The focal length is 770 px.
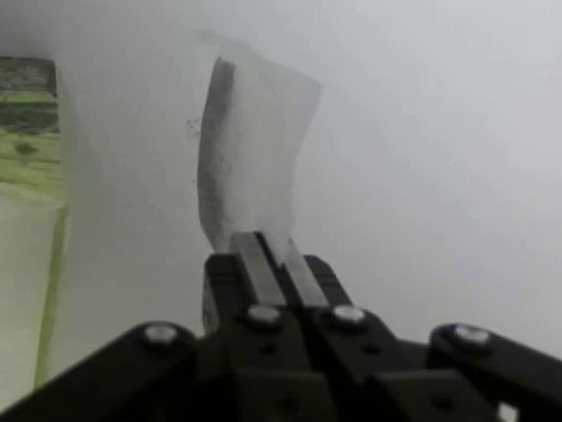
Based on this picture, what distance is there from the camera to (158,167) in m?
0.318

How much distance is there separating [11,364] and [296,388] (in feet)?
0.358

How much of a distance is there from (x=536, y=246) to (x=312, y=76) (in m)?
0.148

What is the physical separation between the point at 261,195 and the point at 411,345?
2.11 inches

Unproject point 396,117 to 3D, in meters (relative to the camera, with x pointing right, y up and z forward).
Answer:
(0.047, 0.039, 0.340)

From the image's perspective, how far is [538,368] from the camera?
12.7 centimetres

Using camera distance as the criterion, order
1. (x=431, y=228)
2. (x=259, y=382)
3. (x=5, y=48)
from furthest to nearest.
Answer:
1. (x=431, y=228)
2. (x=5, y=48)
3. (x=259, y=382)

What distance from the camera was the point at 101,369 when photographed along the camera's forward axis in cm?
11.1

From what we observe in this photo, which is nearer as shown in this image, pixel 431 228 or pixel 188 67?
pixel 188 67

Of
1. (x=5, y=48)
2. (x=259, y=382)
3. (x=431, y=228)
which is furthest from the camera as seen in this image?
(x=431, y=228)

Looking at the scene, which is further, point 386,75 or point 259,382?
point 386,75

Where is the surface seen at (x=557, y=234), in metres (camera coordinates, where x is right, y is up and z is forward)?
(0.126, -0.011, 0.395)

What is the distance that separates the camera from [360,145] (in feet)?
1.120

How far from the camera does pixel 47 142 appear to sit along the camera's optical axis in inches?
8.09

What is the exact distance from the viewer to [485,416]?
10.7cm

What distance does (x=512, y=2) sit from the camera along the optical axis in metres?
0.331

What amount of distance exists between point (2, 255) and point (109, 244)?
155mm

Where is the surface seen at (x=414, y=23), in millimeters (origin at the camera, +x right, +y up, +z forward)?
(52, 74, 322)

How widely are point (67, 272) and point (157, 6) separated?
121 mm

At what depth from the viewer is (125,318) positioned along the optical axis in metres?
0.348

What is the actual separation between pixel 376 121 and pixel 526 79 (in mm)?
65

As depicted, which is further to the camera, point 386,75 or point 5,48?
point 386,75

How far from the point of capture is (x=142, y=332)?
122 millimetres
